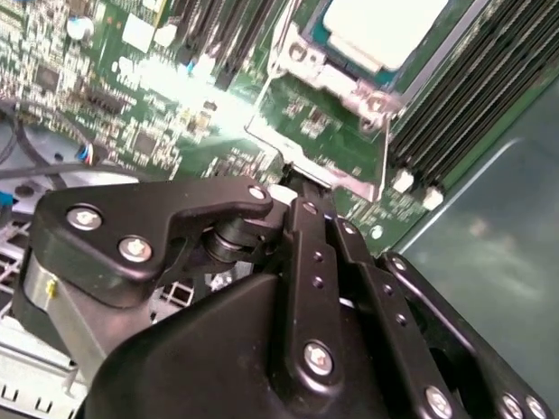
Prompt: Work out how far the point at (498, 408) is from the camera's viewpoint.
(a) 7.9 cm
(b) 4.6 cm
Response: (a) 7.9 cm

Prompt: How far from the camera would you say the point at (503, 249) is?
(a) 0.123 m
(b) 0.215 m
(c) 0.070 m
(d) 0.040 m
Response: (b) 0.215 m

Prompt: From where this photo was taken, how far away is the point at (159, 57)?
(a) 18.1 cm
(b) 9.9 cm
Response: (a) 18.1 cm

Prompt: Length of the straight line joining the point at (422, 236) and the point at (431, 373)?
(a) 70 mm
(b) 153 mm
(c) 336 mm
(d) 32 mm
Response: (b) 153 mm

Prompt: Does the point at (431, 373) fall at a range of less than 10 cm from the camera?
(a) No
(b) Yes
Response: (b) Yes

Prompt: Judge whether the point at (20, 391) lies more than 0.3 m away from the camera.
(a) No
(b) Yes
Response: (a) No

